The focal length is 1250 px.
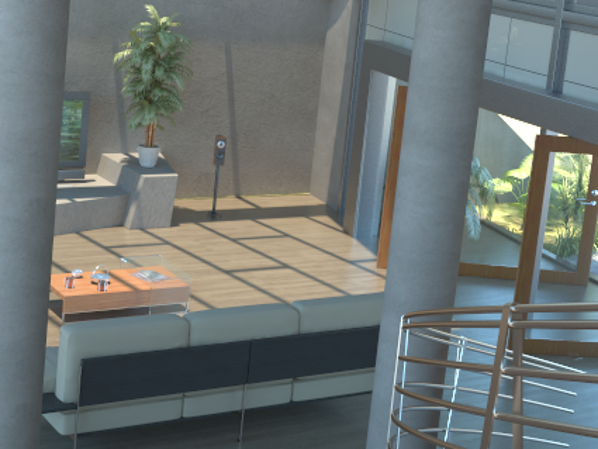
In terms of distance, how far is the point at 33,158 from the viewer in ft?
17.1

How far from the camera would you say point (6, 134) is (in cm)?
514

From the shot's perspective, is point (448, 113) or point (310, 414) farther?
point (310, 414)

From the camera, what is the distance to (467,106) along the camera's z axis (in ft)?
21.0

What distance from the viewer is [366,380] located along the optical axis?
30.9 ft

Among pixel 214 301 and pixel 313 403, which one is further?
pixel 214 301

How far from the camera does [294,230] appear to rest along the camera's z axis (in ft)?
48.0

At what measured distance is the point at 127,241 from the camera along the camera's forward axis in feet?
44.1

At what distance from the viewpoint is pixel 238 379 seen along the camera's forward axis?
8.69 m

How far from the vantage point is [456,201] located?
257 inches

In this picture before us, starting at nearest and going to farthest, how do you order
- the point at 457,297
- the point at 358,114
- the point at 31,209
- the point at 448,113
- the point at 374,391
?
1. the point at 31,209
2. the point at 448,113
3. the point at 374,391
4. the point at 457,297
5. the point at 358,114

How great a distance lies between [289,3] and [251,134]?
173cm

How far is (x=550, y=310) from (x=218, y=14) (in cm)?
1265

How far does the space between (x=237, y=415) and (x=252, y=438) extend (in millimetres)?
387

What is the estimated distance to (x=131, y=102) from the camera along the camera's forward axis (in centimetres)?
1479

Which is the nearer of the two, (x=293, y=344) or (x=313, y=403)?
(x=293, y=344)

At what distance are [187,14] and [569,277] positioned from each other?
6.06m

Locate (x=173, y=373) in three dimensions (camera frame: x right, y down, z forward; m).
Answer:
(-0.83, 0.98, 8.39)

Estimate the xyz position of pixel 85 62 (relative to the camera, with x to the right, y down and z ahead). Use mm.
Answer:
(-2482, -1876, 14338)

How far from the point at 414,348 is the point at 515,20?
5.98 m

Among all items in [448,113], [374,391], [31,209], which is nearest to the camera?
[31,209]

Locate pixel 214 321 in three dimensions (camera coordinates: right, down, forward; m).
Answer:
(-0.57, 0.65, 8.54)

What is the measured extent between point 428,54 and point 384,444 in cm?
212
